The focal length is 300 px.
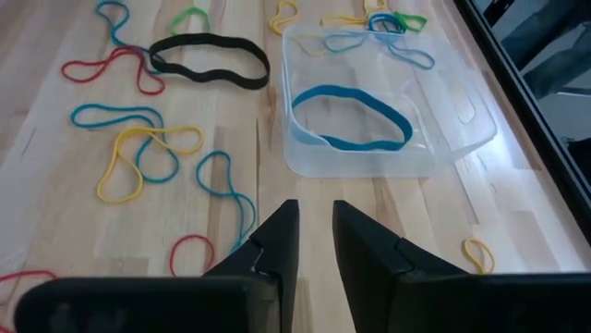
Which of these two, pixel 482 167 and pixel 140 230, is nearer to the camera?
pixel 140 230

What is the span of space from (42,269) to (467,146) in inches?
17.45

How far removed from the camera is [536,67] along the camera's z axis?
1.641 metres

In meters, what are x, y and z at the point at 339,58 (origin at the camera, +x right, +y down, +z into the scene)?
(0.064, -0.146, 0.409)

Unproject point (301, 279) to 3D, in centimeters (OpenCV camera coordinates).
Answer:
(0.8, 9.6, 25.5)

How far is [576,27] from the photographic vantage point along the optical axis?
1.366m

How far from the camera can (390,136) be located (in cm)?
34.9

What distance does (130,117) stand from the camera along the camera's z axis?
1.002ft

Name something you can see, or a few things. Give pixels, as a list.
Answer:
- blue rubber band (351, 121)

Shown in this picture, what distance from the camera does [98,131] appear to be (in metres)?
0.291

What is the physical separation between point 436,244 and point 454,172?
0.098 m

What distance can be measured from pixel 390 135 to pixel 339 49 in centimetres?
15.2

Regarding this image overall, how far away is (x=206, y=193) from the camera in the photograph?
0.279 metres

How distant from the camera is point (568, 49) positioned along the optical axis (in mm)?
1492

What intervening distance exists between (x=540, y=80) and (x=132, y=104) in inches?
81.95

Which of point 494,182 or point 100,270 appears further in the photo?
point 494,182

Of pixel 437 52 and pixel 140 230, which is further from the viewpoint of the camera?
pixel 437 52

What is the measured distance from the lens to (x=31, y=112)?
0.289 metres
